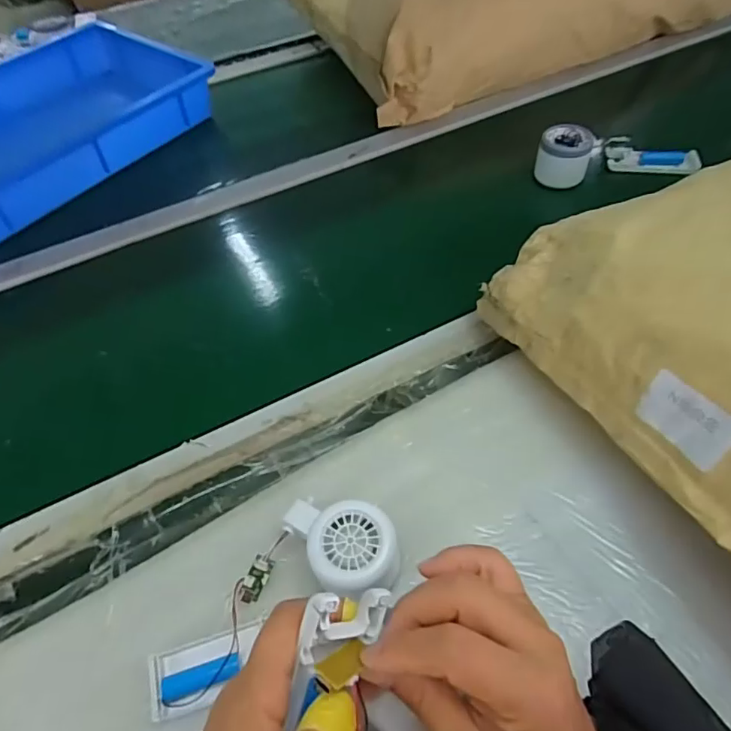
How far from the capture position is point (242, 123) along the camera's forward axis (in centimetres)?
83.9

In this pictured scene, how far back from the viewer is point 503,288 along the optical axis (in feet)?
1.512

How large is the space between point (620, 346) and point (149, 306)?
441 millimetres

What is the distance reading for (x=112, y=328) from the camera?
1.753ft

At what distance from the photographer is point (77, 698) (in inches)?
13.07

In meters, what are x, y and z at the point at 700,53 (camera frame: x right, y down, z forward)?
(0.543, -0.505, 0.887)

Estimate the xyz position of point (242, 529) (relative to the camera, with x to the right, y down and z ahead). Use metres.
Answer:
(-0.093, 0.123, 0.400)

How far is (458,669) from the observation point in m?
0.216

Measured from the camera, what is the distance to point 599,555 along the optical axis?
1.243 feet

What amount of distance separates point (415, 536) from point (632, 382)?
184mm

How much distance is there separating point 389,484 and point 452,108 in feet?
1.875

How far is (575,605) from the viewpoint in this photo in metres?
0.359

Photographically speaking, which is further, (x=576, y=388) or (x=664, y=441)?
(x=576, y=388)

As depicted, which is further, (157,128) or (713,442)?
(157,128)

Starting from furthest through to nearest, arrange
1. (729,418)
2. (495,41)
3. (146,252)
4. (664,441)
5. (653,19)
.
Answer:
(653,19) → (495,41) → (146,252) → (664,441) → (729,418)

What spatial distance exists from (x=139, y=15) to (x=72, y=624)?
3.716 ft

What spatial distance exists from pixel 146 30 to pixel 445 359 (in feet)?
3.161

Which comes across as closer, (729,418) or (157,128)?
(729,418)

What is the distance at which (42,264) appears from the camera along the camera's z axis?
2.022 feet

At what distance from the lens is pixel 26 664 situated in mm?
348

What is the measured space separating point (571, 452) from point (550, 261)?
0.154 meters

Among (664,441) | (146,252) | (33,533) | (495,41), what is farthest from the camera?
(495,41)

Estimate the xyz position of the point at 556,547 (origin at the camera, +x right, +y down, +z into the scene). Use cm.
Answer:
(13.5, 12.9, 38.3)
